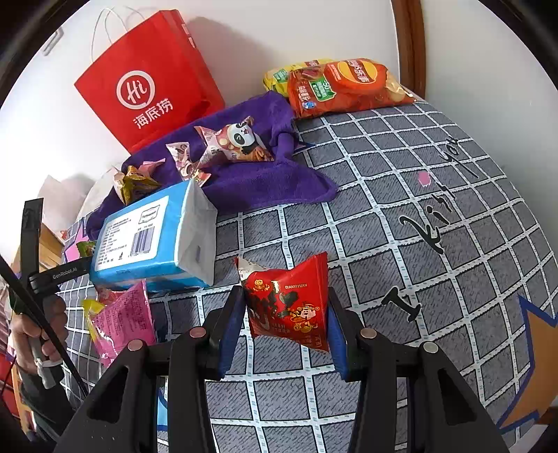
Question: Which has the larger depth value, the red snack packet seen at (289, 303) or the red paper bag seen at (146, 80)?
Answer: the red paper bag

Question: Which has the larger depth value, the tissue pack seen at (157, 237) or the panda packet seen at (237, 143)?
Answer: the panda packet

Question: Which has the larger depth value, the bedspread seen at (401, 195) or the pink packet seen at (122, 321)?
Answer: the bedspread

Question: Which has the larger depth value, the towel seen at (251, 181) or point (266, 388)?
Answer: the towel seen at (251, 181)

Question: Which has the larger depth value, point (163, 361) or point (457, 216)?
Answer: point (457, 216)

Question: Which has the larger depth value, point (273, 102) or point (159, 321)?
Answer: point (273, 102)

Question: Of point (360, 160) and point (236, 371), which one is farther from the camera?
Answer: point (360, 160)

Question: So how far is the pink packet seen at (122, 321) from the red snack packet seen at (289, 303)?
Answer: 151mm

